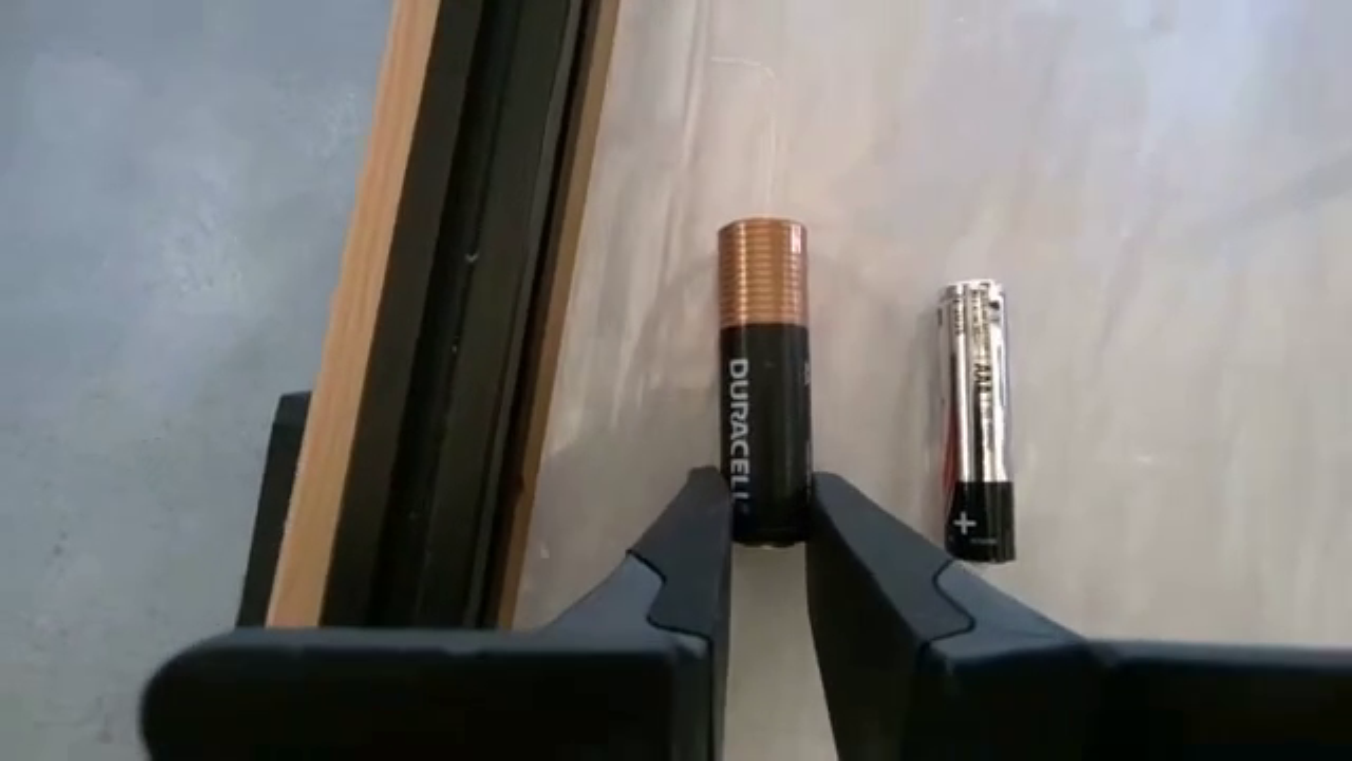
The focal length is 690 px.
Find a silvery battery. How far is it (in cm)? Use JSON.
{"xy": [972, 423], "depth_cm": 9.9}
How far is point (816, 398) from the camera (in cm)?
10.1
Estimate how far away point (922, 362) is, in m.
0.102
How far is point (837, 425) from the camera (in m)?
0.101
